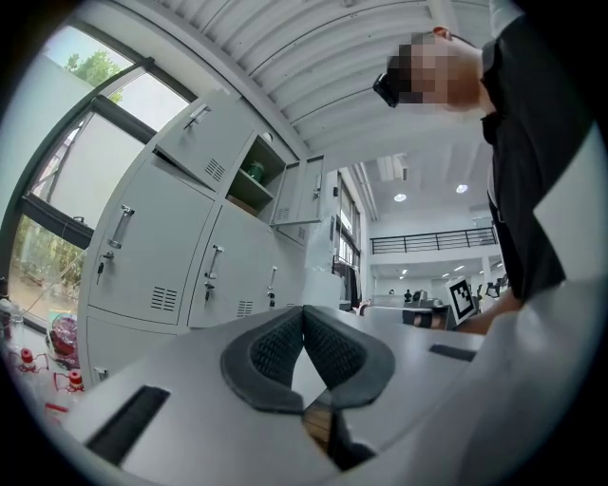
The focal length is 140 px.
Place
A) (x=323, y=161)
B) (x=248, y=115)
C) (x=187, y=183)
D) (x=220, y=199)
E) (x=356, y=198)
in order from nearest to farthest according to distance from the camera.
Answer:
(x=187, y=183)
(x=220, y=199)
(x=323, y=161)
(x=248, y=115)
(x=356, y=198)

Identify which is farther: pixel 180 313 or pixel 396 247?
pixel 396 247

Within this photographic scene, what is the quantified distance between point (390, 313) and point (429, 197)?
700.8cm

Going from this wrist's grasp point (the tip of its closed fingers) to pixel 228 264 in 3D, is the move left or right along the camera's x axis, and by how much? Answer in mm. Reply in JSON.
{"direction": "left", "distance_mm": 273}

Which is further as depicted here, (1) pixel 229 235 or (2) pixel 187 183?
(1) pixel 229 235

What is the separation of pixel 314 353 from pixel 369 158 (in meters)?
1.928

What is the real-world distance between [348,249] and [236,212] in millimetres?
4182

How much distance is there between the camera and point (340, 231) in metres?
3.725

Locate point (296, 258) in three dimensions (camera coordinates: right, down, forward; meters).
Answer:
(-0.034, 0.104, 0.822)

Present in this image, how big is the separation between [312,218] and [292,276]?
359mm

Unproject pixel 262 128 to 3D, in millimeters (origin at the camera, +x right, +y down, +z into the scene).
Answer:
(-426, -1197, 1266)

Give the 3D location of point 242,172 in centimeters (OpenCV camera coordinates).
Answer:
(-28.1, -32.1, 60.4)

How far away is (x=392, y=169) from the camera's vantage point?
4136 millimetres

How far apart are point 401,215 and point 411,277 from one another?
114.08 inches

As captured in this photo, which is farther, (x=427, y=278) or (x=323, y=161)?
(x=427, y=278)

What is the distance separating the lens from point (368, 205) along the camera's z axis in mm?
5720

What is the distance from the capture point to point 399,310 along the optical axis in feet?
0.525

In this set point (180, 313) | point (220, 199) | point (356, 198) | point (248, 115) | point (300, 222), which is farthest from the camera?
point (356, 198)

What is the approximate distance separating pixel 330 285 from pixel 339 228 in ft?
8.944

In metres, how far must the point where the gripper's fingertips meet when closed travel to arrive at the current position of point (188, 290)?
0.436

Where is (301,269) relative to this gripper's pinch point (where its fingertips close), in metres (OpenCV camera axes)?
(-0.015, 0.118, 0.742)

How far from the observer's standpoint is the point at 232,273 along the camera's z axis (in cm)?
48.2

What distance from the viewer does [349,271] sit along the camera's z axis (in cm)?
233.2

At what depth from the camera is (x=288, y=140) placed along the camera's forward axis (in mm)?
1518

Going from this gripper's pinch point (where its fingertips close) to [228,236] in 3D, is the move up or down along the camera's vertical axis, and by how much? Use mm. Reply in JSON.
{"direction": "up", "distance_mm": 67}

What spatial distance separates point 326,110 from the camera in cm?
124.6

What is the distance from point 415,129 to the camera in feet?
3.454
